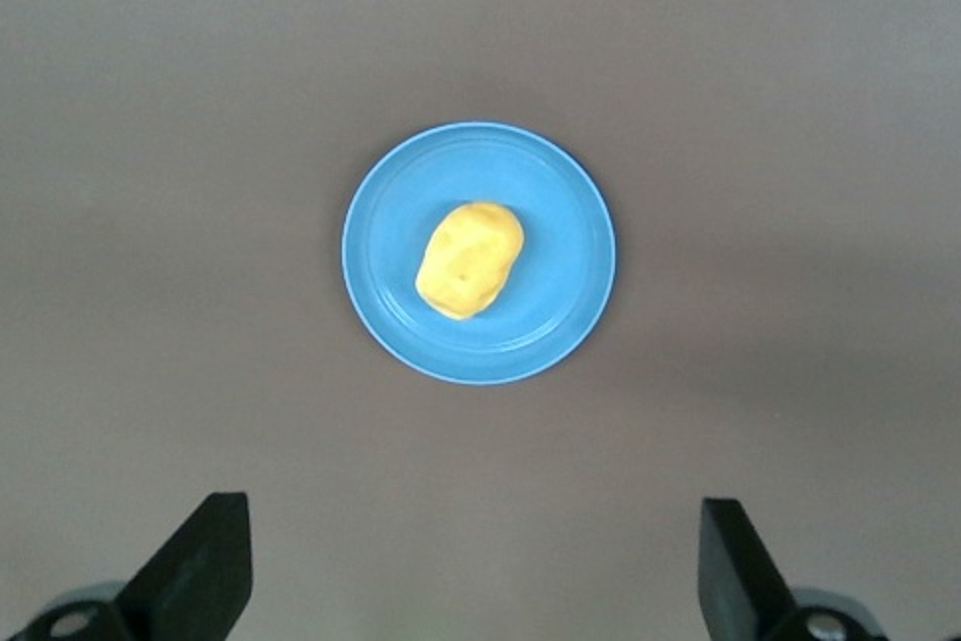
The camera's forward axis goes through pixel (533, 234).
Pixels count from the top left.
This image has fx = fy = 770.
Relative to the point where the closed fingertips meet, find the position of the potato along the camera axes x right, y down, z forward. Give the answer in centimetres.
Answer:
[-2.7, -5.4, 36.6]
